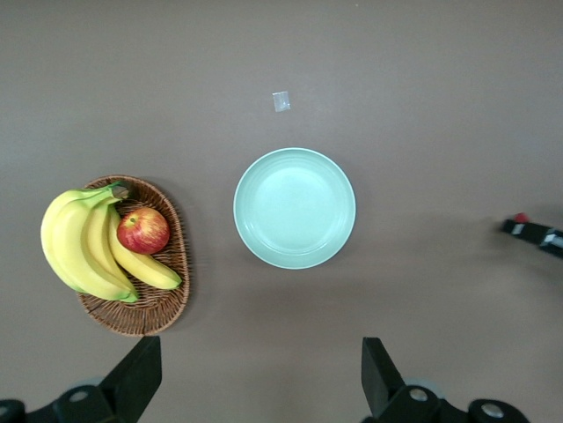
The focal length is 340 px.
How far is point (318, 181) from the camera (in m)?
0.562
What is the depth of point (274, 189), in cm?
56.8
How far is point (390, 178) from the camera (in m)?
0.560
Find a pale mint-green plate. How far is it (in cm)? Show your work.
Location: (294, 207)
Endpoints: (233, 208), (354, 208)
Size in the image = 354 − 233 = 121 px
Real size ≈ 19.6 cm
Distance = focal length × real size / size in the image = 340 × 19.6 / 121 = 55.1 cm
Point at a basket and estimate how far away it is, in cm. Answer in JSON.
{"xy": [159, 307], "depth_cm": 59.6}
